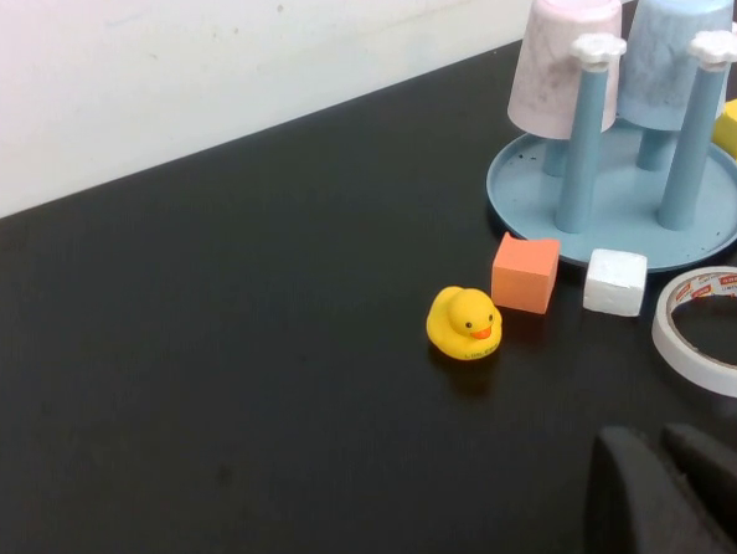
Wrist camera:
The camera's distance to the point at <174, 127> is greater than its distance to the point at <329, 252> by 113 millimetres.
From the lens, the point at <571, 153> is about 532 millimetres away.
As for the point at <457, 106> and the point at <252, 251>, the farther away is the point at <457, 106>.
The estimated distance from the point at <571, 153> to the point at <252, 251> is 240 millimetres.
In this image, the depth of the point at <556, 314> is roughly 495 millimetres.
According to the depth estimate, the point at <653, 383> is 448 millimetres from the camera.
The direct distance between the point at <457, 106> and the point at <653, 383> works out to 355 millimetres.
